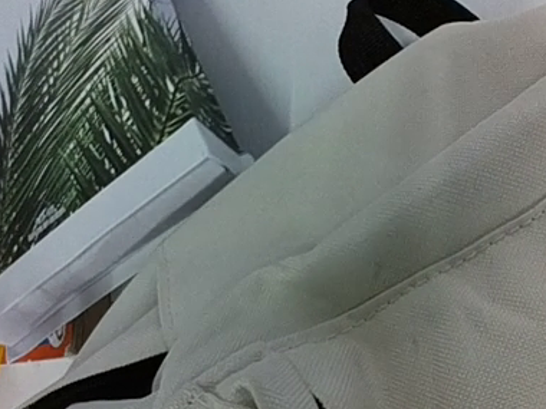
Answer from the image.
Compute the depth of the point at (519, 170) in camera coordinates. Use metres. 0.130
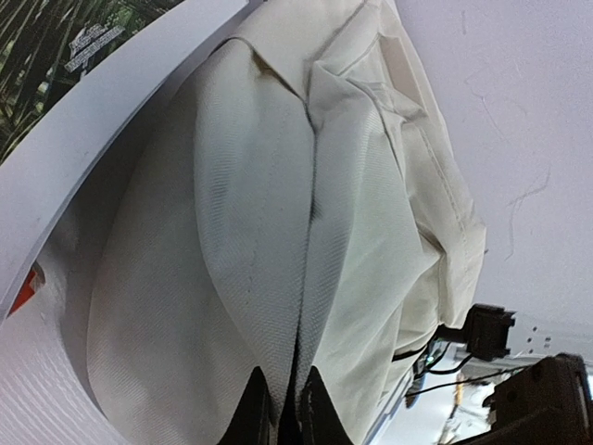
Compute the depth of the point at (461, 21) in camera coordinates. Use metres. 0.428
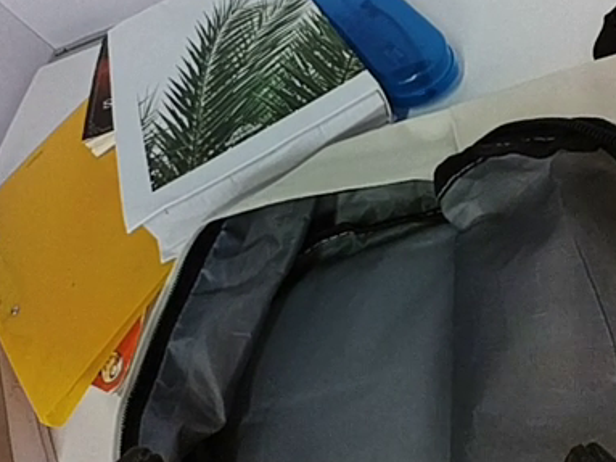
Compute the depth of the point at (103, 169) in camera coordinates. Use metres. 0.460
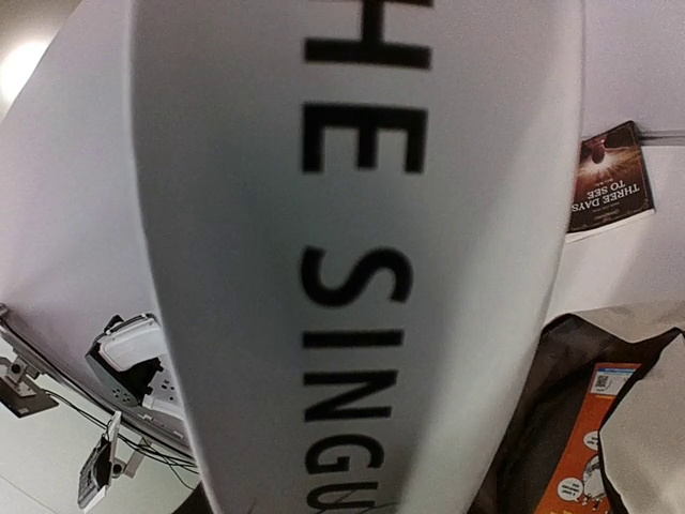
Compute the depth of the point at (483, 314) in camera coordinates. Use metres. 0.055
